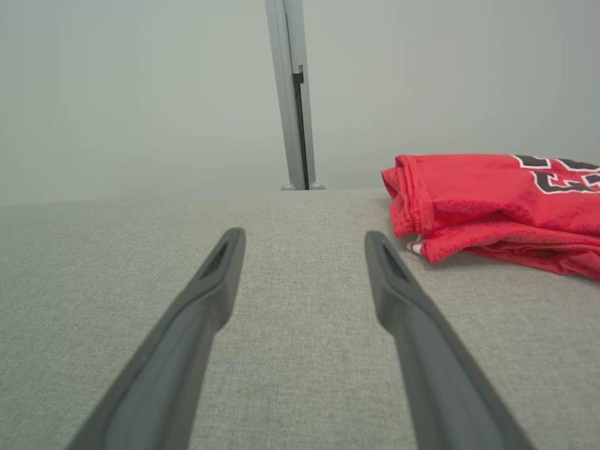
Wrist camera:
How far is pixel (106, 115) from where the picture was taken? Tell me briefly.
I'd say 28.8 inches.
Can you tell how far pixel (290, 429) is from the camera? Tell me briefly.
Maybe 6.7 inches.
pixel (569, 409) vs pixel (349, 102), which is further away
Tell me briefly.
It's pixel (349, 102).
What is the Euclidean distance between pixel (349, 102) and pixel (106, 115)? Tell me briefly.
Around 22.7 inches.
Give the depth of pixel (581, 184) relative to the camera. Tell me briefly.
Estimated at 10.6 inches.
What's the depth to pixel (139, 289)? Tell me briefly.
I'd estimate 10.8 inches.
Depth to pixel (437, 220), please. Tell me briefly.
It's about 10.5 inches away.
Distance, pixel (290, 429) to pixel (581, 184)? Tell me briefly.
That's roughly 12.7 inches.
